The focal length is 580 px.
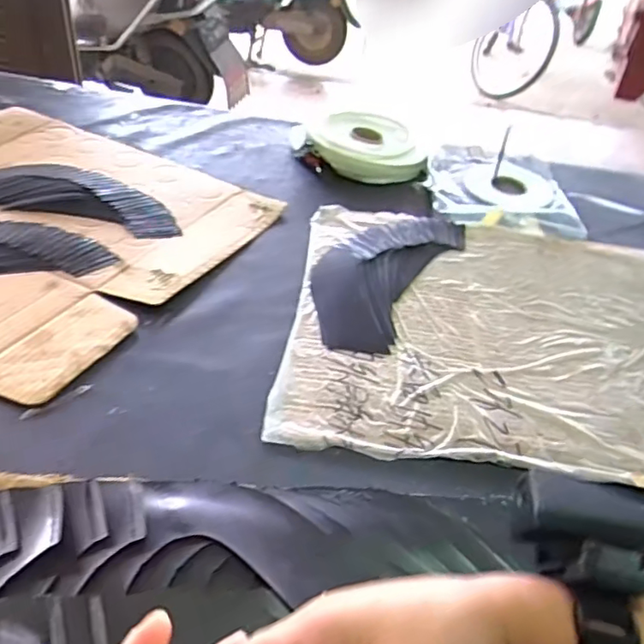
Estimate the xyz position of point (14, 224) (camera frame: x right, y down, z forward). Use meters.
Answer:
(-0.335, -0.106, 0.634)

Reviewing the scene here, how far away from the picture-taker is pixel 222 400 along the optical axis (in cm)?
47.9

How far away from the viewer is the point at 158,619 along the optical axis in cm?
22.6

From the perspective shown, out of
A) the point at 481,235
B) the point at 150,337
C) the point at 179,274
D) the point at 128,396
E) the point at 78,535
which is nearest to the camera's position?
the point at 78,535

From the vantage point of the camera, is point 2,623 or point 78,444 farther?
point 78,444

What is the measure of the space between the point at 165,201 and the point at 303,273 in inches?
8.55

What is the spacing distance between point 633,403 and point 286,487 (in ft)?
1.07

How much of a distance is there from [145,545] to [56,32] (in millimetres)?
1985

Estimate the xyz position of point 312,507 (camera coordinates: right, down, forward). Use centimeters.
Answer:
(-0.7, 12.6, 39.5)

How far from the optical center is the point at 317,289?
592 mm

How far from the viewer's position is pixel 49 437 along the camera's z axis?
435mm

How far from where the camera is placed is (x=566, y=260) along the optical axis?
0.67 metres

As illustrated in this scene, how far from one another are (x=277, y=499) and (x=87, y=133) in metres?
0.66

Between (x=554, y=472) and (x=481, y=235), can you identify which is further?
(x=481, y=235)

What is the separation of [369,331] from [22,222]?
0.40 meters

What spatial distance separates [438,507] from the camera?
408 mm

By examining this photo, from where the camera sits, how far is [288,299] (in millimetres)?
586

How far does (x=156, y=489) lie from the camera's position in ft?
1.31

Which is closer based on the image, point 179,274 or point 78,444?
point 78,444

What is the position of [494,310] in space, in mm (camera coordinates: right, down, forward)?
(177, -12, 599)

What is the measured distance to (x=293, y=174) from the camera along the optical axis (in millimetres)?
808

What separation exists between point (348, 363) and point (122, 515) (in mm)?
228

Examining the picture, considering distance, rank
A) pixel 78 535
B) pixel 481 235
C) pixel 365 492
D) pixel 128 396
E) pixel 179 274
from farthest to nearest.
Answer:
1. pixel 481 235
2. pixel 179 274
3. pixel 128 396
4. pixel 365 492
5. pixel 78 535
